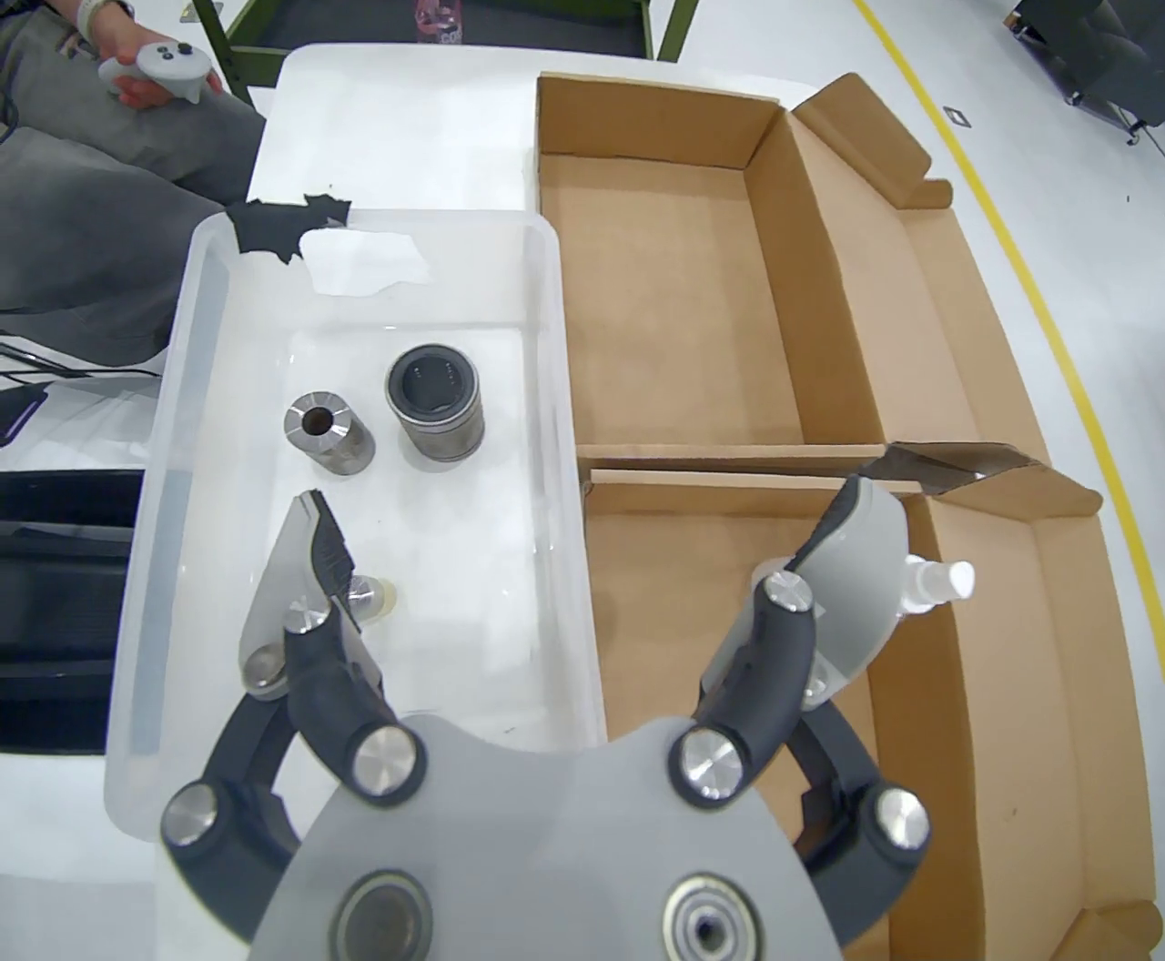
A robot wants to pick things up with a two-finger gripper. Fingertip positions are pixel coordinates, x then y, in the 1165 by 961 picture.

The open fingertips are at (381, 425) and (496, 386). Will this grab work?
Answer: Yes

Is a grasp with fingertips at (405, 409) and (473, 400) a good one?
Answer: No

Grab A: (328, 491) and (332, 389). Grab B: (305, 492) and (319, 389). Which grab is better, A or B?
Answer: A

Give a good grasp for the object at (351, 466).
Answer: [[321, 484], [349, 394]]

